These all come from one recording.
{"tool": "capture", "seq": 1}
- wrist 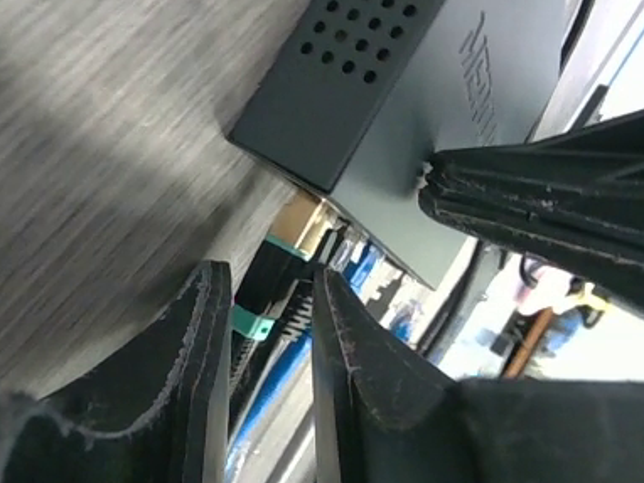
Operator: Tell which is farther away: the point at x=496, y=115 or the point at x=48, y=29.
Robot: point at x=496, y=115
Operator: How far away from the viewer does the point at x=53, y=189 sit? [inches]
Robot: 3.8
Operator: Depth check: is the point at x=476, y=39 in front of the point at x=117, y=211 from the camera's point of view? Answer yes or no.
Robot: No.
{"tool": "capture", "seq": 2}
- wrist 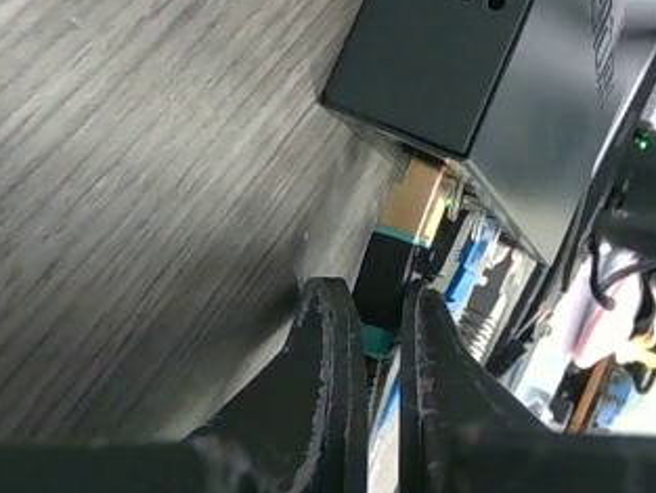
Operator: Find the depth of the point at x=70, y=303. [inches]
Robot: 3.6
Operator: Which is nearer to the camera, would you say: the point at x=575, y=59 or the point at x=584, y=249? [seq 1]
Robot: point at x=584, y=249
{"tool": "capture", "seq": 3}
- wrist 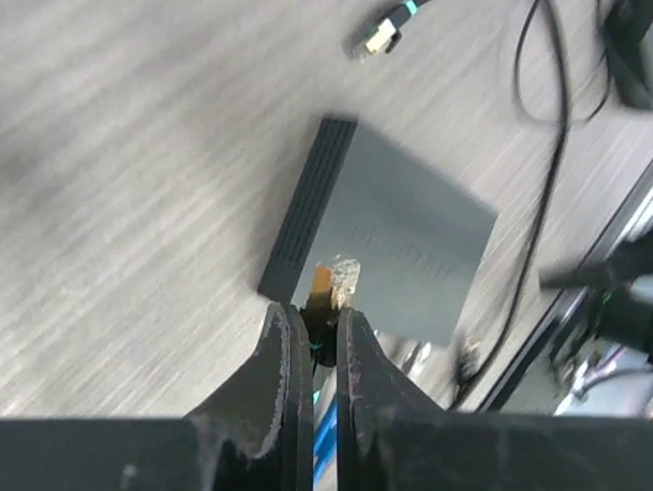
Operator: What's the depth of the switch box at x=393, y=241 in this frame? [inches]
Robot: 12.6
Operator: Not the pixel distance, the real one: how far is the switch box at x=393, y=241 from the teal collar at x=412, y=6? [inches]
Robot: 5.0
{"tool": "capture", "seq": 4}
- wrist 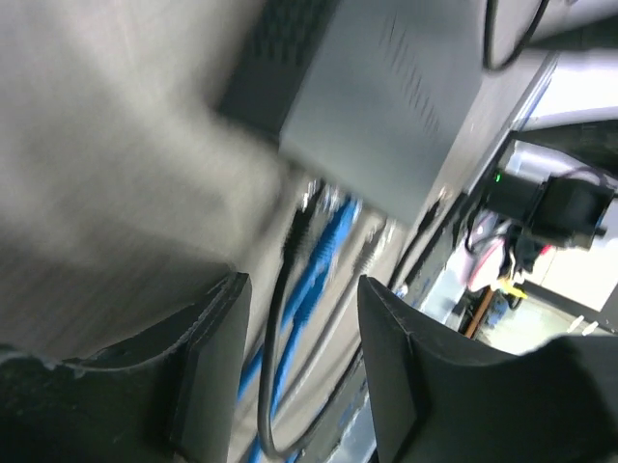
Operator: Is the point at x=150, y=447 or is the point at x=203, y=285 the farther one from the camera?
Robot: point at x=203, y=285
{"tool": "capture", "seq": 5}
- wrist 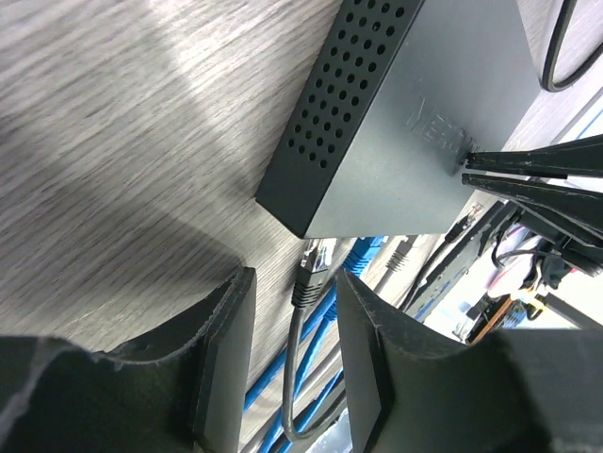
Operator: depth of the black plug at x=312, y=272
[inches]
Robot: 6.9
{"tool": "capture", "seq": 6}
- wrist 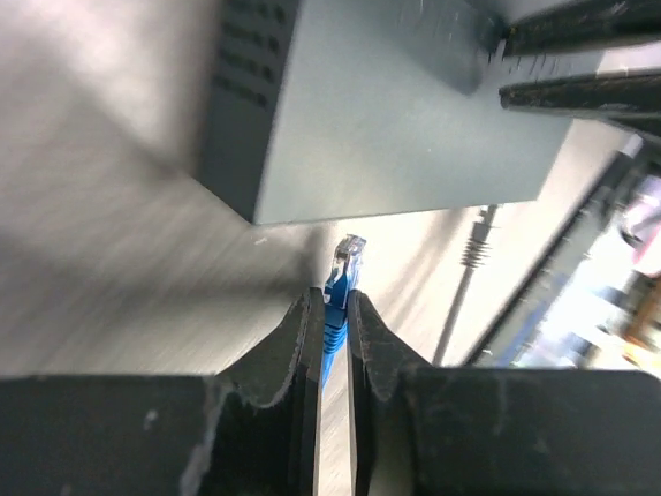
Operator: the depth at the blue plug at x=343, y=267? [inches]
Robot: 5.5
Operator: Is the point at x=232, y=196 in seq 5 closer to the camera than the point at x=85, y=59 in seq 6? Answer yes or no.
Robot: No.
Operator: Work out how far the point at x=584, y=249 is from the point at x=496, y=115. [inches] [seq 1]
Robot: 2.7
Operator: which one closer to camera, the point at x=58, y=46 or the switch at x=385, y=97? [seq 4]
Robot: point at x=58, y=46
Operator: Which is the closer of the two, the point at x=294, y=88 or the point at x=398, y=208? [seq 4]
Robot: point at x=294, y=88
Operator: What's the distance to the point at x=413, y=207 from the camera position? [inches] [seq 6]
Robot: 5.2
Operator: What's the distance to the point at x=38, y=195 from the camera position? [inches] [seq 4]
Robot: 3.2
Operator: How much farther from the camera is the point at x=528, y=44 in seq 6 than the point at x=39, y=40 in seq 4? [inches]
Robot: 1.8
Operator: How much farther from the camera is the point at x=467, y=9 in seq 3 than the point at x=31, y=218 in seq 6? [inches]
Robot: 10.6
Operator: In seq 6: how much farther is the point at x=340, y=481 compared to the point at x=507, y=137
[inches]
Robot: 4.7
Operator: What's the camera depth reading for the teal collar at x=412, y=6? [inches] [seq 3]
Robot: 12.1
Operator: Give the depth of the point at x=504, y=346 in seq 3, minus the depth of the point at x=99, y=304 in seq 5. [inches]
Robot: 15.7
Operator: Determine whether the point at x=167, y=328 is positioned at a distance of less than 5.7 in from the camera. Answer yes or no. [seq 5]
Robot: Yes.
